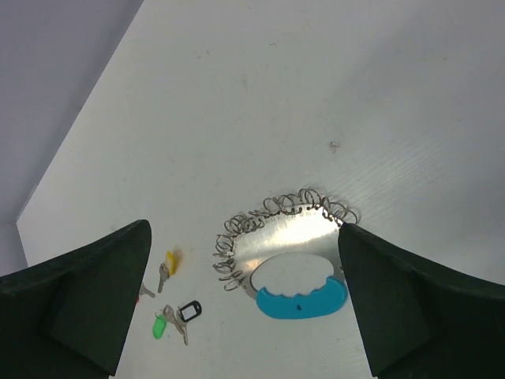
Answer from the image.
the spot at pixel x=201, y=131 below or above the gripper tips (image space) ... Above.
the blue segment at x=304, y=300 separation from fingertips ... 9 inches.
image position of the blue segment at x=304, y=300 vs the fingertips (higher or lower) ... Lower.
